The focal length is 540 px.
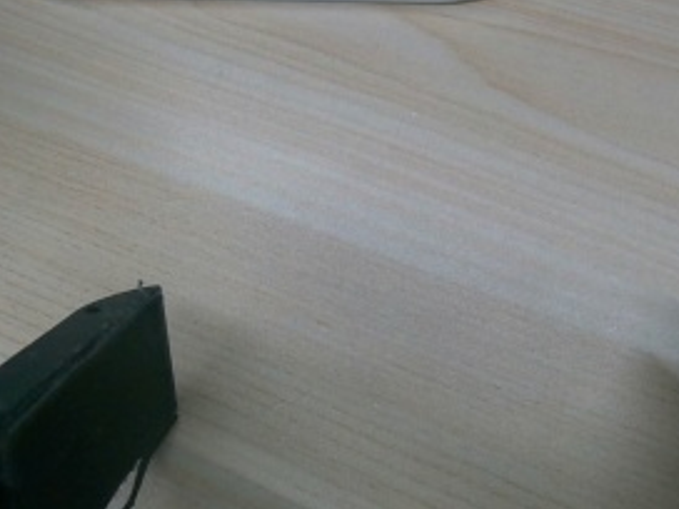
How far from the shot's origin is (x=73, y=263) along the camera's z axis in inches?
4.63

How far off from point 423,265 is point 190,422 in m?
0.053

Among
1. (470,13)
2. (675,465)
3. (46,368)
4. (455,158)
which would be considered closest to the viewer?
(46,368)

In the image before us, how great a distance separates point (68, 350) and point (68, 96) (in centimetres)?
9.6

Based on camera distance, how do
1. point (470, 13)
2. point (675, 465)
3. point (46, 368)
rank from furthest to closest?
point (470, 13) > point (675, 465) > point (46, 368)

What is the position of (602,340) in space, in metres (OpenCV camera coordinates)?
(0.050, 0.016, 0.099)

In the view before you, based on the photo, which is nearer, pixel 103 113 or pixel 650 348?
pixel 650 348

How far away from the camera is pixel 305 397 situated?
0.099 metres

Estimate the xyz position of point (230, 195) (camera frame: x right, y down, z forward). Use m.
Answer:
(-0.023, -0.013, 0.123)

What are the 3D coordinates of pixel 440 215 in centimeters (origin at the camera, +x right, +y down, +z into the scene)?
(2.2, -0.8, 11.5)

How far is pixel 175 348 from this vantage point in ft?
0.351

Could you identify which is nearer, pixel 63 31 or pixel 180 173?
pixel 180 173

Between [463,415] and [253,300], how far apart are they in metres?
0.046

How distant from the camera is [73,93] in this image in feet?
0.465

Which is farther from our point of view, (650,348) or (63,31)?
(63,31)

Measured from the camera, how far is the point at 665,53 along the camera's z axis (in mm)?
132

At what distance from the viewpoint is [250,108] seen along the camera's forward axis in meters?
0.134

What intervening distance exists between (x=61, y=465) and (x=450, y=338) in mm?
66

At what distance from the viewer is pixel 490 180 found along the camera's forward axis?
0.118 meters

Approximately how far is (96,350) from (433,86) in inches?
3.89

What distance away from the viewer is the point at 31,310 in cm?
11.3

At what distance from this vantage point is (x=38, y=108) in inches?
5.52
